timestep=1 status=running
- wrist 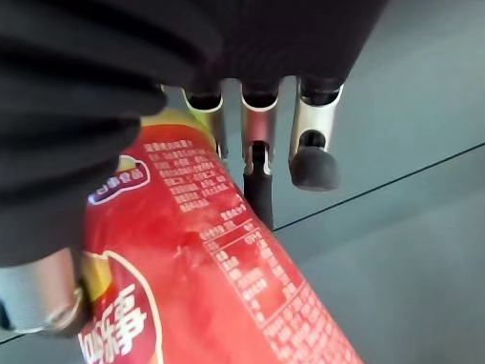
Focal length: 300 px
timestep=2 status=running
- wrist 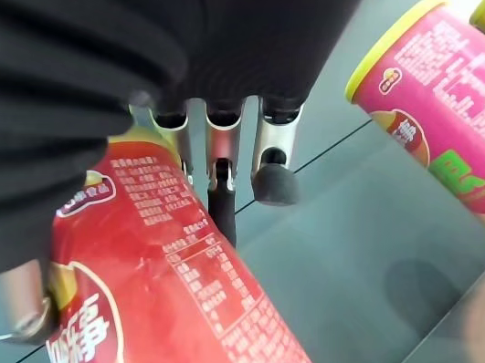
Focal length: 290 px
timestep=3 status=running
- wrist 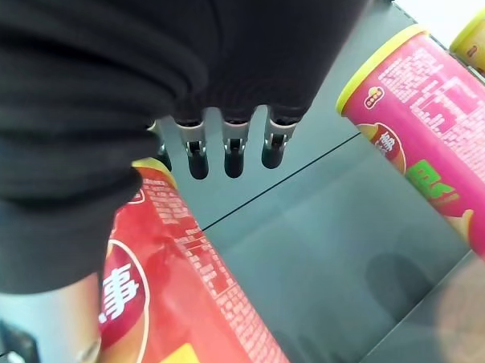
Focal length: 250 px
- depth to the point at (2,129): 4.0 centimetres
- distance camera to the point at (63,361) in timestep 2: 7.6 centimetres
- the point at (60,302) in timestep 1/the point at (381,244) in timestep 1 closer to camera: the point at (60,302) in timestep 1
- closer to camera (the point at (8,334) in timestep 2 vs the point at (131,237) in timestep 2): the point at (8,334) in timestep 2
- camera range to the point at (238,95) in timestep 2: 7.7 centimetres
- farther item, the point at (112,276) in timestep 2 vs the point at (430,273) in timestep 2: the point at (430,273) in timestep 2
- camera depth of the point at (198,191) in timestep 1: 10.1 centimetres
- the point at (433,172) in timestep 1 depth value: 27.4 centimetres
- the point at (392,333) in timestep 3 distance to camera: 27.0 centimetres
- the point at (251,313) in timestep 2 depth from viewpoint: 8.9 centimetres
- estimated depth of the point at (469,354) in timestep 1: 24.0 centimetres
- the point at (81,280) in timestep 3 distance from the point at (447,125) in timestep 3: 18.5 centimetres
